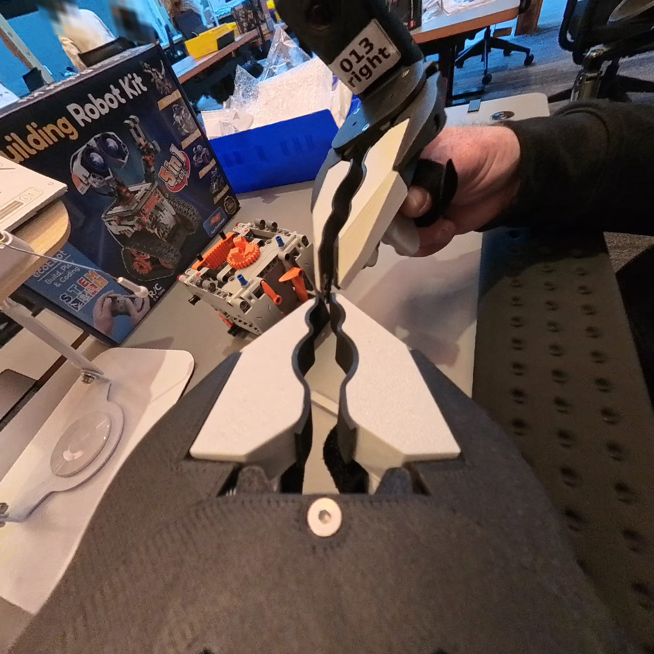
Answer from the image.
depth reading for the surface at (125, 401) (centimetres)	30
farther-by the surface at (548, 342) vs the surface at (389, 130) (centimetres)	4
the surface at (571, 478) depth (from camera) (centimetres)	16
straight-line distance the surface at (26, 427) to the surface at (548, 342) (centimetres)	55
